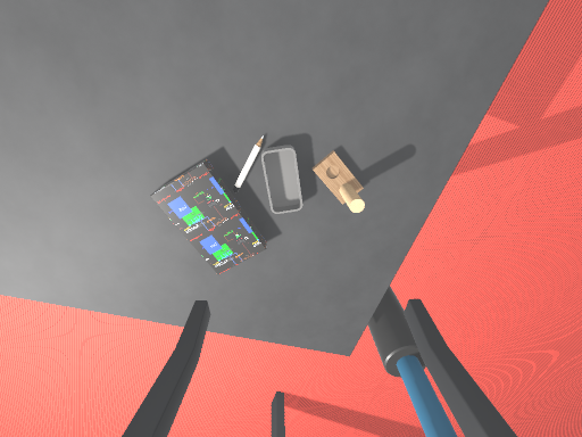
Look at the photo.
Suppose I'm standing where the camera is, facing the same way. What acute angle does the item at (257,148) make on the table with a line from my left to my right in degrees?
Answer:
60
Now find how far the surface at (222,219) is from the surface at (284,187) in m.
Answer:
0.098
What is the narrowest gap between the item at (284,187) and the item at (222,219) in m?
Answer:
0.038
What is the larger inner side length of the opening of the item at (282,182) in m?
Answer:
0.083
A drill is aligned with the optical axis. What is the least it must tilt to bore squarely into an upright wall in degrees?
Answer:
64
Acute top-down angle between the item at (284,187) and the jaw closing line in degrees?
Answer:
81
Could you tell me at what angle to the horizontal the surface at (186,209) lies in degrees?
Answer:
0
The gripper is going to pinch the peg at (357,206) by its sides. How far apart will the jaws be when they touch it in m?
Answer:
0.019
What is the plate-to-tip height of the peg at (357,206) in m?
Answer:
0.059
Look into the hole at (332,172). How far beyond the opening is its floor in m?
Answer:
0.005
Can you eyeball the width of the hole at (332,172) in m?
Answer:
0.019
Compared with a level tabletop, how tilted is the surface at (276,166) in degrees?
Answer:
0
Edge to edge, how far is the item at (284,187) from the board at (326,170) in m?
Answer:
0.020
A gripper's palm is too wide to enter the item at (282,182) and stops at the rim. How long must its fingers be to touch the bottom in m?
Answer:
0.017
